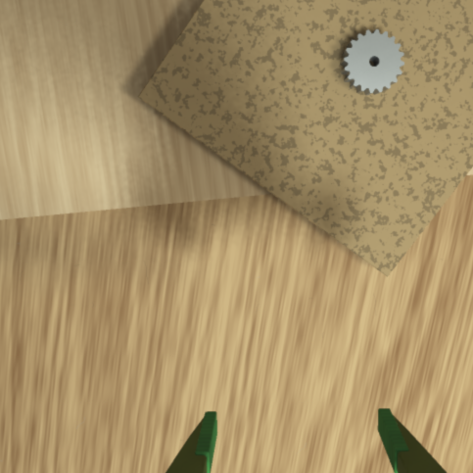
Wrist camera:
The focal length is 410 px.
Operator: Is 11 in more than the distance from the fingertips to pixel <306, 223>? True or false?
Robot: true
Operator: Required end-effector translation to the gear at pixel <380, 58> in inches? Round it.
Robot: right by 2 in, up by 6 in, forward by 4 in
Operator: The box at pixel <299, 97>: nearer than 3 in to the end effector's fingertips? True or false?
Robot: false
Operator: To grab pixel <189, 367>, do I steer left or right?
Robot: left
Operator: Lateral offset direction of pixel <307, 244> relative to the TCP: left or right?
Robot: right
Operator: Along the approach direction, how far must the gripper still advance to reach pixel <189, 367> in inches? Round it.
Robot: 5 in
